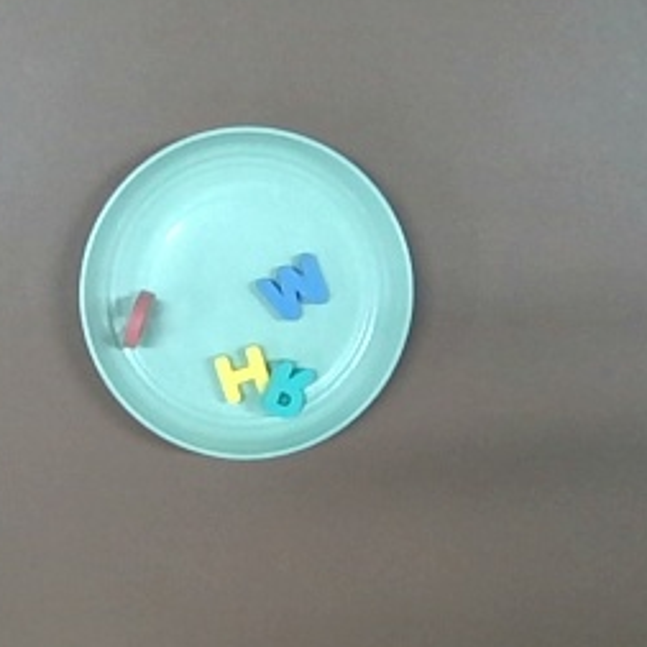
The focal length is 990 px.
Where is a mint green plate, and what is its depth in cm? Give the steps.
Location: (221, 208)
Opposite edges: (80, 294), (413, 294)
Size in the image = 413 - 80 = 333 px
True size ~ 20.0 cm
Depth = focal length * true size / size in the image = 990 * 20.0 / 333 = 59.5 cm
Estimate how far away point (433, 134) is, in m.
0.605
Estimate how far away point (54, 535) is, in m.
0.644
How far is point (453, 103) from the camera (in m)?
0.602
